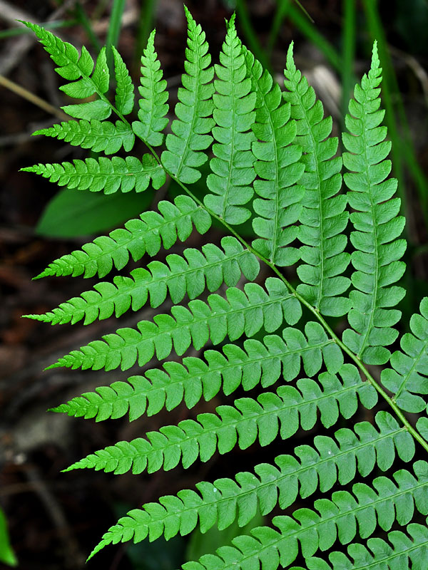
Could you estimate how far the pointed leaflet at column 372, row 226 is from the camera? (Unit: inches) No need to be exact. 9 in or so.
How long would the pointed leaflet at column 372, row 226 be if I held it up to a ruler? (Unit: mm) About 88 mm, I think.
